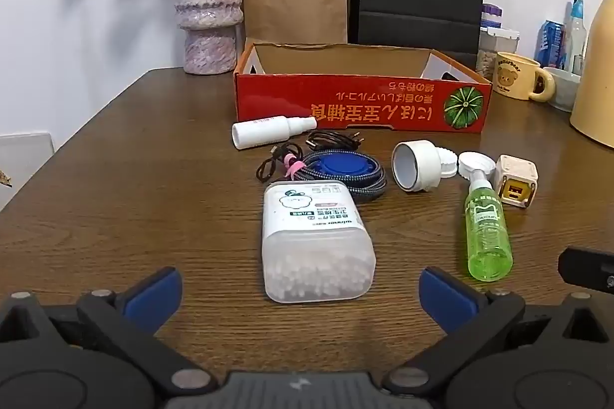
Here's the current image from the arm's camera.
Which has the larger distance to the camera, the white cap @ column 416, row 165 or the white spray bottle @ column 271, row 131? the white spray bottle
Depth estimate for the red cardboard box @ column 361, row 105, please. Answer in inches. about 17.4 in
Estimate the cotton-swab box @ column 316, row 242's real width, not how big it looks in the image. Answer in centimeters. about 6.4 cm
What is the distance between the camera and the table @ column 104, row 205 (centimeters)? about 30.6 cm
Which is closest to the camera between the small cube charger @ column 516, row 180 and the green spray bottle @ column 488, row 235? the green spray bottle
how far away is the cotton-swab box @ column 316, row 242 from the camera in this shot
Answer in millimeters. about 209 mm
